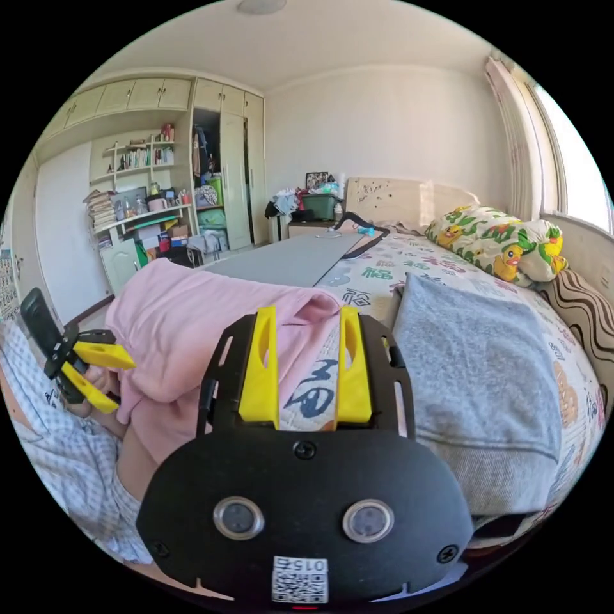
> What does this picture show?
A fisheye view of a bedroom shows a black and yellow gripper in front of a bed with clothes on it, with shelves and a wardrobe behind.
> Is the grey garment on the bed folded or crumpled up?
It is folded and lying flat.
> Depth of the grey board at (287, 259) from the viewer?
About 28.3 in
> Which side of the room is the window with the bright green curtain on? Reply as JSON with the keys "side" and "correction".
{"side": "right", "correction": "The curtain is pale, not bright green."}
